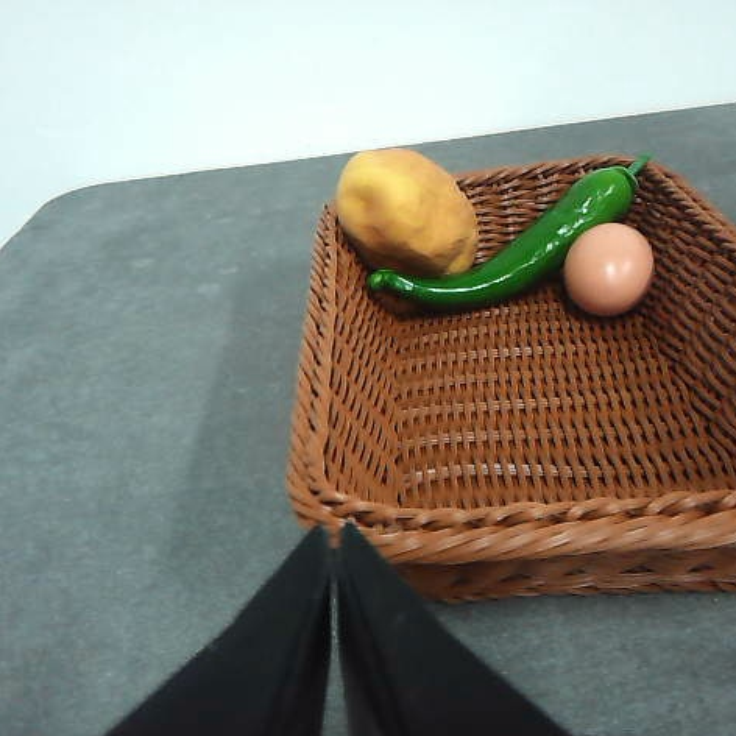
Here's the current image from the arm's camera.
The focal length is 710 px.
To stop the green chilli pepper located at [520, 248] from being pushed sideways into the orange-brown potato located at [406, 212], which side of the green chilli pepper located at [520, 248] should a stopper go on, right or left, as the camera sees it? left
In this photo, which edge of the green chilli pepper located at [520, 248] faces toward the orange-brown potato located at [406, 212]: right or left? left
